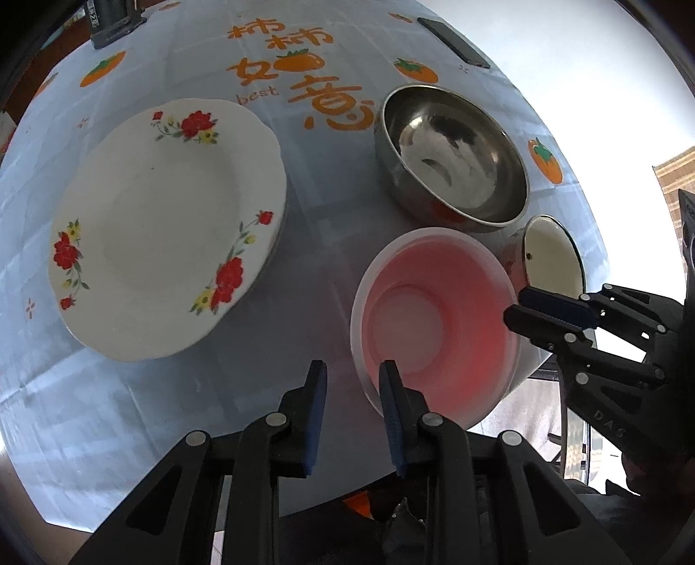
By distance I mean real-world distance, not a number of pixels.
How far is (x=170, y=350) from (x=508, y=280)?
0.641 ft

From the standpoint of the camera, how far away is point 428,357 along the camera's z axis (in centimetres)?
19.1

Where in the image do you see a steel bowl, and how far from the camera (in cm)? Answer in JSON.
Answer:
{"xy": [452, 152], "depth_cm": 19.3}

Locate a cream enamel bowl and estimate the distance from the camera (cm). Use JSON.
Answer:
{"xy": [553, 257], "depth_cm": 19.8}

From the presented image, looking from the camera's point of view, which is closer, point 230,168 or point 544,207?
point 230,168

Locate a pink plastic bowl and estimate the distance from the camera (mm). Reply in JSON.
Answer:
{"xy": [434, 322], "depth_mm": 195}

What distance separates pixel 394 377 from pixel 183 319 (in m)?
0.11

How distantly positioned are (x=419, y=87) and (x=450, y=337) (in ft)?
0.64

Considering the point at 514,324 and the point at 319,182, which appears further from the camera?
the point at 319,182

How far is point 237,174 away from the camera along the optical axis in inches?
5.74

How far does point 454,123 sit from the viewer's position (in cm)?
17.6

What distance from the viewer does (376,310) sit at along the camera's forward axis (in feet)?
0.61

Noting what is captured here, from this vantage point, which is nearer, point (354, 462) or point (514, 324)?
point (514, 324)

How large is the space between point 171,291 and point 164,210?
58 millimetres

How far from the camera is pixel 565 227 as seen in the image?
0.863 feet

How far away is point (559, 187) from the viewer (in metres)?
0.28

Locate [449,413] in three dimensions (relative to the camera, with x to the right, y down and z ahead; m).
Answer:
(0.063, 0.073, 0.150)

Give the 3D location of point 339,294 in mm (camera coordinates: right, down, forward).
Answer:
(-8, -3, 177)

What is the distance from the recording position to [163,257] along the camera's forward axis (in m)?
0.14

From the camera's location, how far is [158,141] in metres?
0.13
